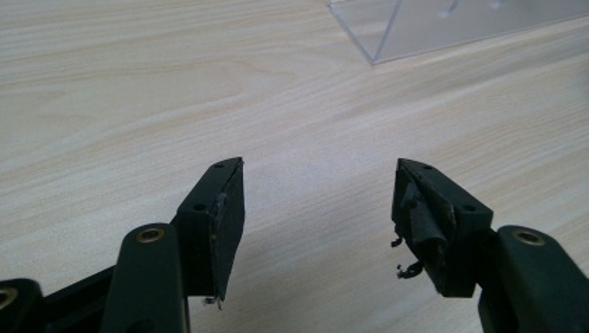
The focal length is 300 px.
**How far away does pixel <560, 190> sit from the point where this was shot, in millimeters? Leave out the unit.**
148

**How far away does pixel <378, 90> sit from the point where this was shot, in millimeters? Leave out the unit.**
172

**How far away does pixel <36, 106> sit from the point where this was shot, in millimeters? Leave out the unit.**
144

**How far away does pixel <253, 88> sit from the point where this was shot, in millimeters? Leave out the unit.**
164

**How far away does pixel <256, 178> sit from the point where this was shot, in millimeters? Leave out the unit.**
136

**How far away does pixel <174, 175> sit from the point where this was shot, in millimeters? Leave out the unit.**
133

